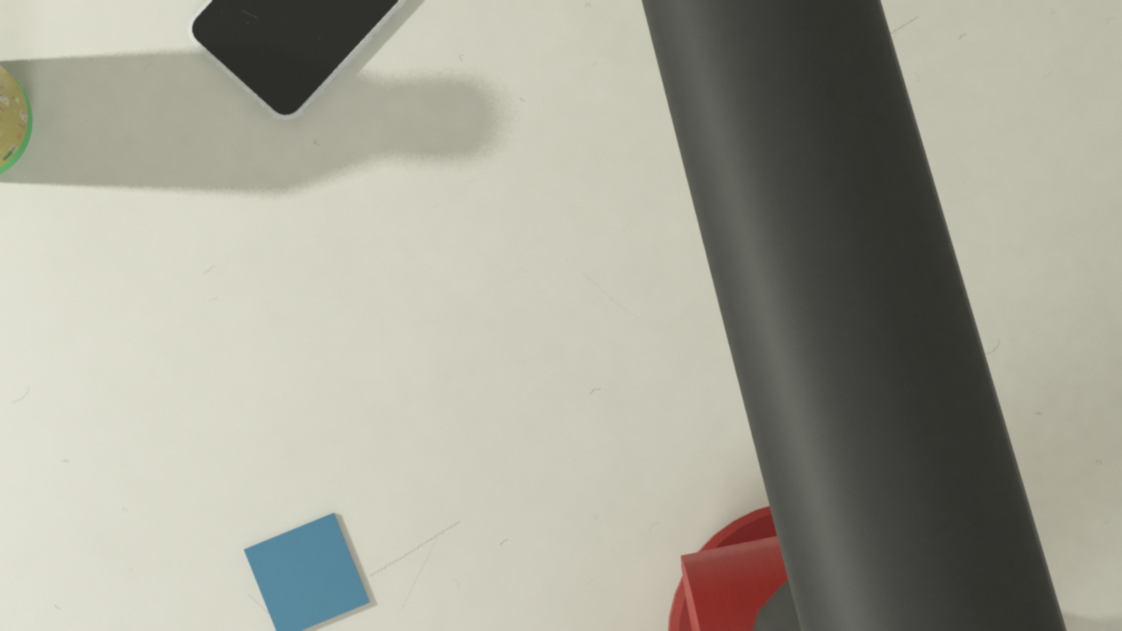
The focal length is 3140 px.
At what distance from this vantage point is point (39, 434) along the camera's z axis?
4.887ft

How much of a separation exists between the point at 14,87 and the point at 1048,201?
49.1 cm

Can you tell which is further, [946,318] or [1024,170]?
[1024,170]

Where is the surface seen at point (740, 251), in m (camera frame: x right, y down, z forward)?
(0.054, -0.019, 0.954)

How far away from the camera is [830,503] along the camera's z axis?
0.907 meters

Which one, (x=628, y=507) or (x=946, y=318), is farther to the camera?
(x=628, y=507)

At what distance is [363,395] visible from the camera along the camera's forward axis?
149.1 cm

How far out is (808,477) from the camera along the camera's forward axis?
91.6 cm

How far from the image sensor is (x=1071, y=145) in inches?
59.09

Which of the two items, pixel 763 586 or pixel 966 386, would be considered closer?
pixel 966 386

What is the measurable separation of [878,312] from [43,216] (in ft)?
2.192

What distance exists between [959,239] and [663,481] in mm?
182

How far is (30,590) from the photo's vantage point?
148.3cm

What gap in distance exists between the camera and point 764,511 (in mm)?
1453

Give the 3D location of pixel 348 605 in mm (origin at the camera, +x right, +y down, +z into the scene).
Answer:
(-100, 137, 1480)

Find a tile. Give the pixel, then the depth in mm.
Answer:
(307, 575), 1481 mm

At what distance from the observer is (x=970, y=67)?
1504 millimetres

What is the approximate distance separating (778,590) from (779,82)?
419mm
